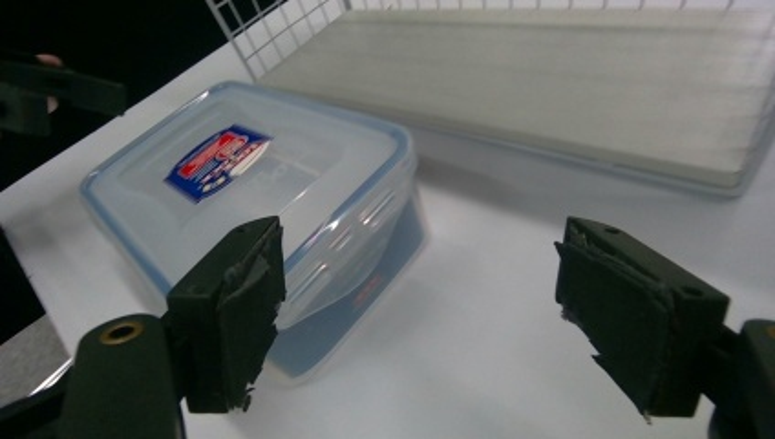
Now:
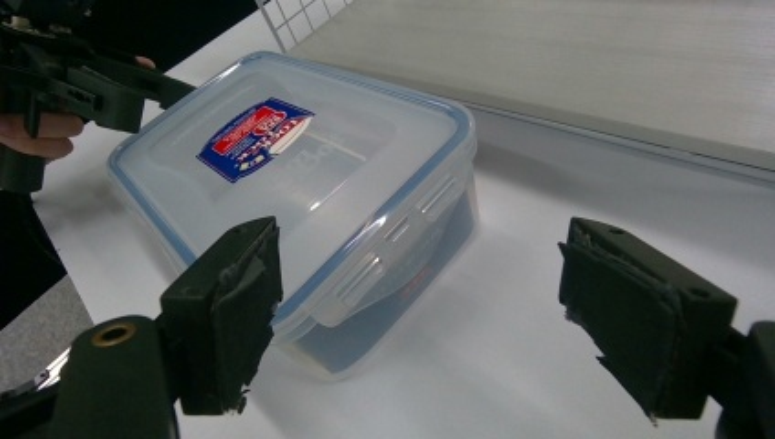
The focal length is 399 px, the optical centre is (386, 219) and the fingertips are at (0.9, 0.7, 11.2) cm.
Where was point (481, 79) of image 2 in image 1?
[430, 101]
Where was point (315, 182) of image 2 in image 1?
[271, 198]
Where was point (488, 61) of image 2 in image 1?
[437, 85]
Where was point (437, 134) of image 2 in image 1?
[381, 151]
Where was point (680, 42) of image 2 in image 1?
[605, 67]
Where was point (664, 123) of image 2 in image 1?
[589, 138]
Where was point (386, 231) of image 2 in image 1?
[332, 241]
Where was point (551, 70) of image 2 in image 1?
[492, 92]
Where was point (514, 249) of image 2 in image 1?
[462, 256]
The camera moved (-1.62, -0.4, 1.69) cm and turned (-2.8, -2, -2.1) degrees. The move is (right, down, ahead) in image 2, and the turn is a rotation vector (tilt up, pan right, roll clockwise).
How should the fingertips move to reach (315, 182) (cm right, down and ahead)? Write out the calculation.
In image 1: (271, 198)
Lens distortion: small
Without the rotation = (271, 198) rotated by (2.8, 2, 2.1) degrees = (287, 175)
Parallax in x = 287 - 315 = -28 px
Pixels from centre = 287 - 386 = -99 px
Depth = (focal length * move right - pixels from centre * move ahead) / parallax = (399 * (-1.62) - (-99) * 1.69) / (-28) = (-646.38 - (-167.31)) / (-28) = -479.07 / (-28) = 17.1 cm
Right of the camera = (x - centre x) * depth / focal length = (315 - 386) * 17.1 / 399 = -3.0 cm
Down from the camera = (y - centre y) * depth / focal length = (182 - 219) * 17.1 / 399 = -1.6 cm
Offset = (right, down, depth) - fingertips = (-3.0, -1.6, 17.1) - (0.9, 0.7, 11.2) = (-3.9, -2.3, 5.9) cm
Between the fingers? no
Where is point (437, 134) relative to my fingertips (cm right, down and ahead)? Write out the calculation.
In image 1: (381, 151)
Lens distortion: small
Without the rotation = (381, 151) rotated by (2.8, 2, 2.1) degrees = (398, 131)
Parallax in x = 398 - 437 = -39 px
Pixels from centre = 398 - 386 = 12 px
Depth = (focal length * move right - pixels from centre * move ahead) / parallax = (399 * (-1.62) - 12 * 1.69) / (-39) = (-646.38 - 20.28) / (-39) = -666.66 / (-39) = 17.1 cm
Right of the camera = (x - centre x) * depth / focal length = (437 - 386) * 17.1 / 399 = 2.2 cm
Down from the camera = (y - centre y) * depth / focal length = (134 - 219) * 17.1 / 399 = -3.6 cm
Offset = (right, down, depth) - fingertips = (2.2, -3.6, 17.1) - (0.9, 0.7, 11.2) = (1.3, -4.3, 5.9) cm
Between the fingers? no
